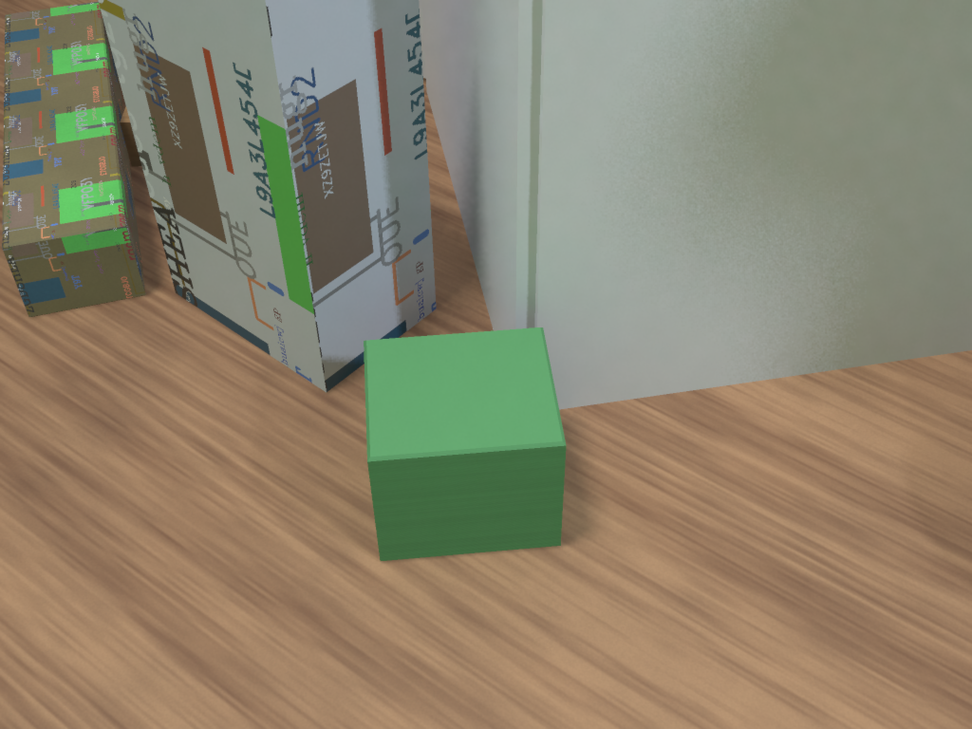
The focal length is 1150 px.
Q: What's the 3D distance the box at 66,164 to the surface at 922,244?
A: 33.2 centimeters
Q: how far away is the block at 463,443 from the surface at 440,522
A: 3.4 centimeters
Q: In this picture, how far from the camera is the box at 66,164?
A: 47.1 centimeters
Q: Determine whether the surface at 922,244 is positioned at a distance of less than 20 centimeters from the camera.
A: no
